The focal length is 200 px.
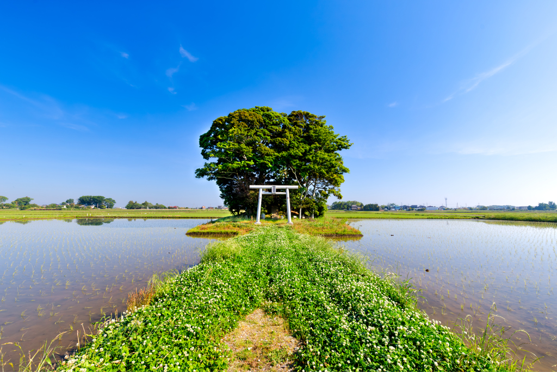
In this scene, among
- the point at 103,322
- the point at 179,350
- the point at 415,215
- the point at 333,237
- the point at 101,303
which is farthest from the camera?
the point at 415,215

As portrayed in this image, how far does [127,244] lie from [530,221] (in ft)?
213

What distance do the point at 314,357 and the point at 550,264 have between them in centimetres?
1692

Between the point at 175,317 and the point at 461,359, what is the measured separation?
547cm

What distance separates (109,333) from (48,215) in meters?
72.0

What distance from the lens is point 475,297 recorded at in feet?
24.4

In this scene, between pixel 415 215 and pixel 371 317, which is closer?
pixel 371 317

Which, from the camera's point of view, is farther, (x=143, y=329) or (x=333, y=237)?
(x=333, y=237)

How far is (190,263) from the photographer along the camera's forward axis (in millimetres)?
11117

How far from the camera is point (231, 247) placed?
10.4 m

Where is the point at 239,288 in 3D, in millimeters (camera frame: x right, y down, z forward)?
(-1309, 3395, 6730)

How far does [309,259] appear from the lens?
32.5 ft

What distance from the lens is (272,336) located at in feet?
15.6

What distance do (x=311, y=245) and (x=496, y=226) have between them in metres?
36.4

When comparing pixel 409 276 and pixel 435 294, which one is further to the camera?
pixel 409 276

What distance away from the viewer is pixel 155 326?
414cm

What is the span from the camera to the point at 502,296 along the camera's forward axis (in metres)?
7.57

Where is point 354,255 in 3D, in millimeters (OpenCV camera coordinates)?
(3542, 3250, 9461)

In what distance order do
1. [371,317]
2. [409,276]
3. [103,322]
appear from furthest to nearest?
[409,276]
[103,322]
[371,317]

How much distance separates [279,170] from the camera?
29.6m

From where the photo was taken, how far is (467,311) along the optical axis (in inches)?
259

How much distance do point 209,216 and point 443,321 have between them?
55.6 metres

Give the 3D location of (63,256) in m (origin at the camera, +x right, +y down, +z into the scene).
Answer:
(-13.19, 4.35, 12.46)
